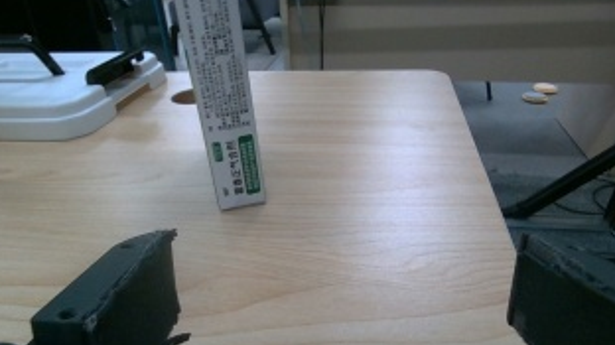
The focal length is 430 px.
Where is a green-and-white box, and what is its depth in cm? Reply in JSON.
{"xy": [198, 24], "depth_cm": 19.4}
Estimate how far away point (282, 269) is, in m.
0.208
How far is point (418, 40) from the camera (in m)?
1.376
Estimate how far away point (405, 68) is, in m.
1.431
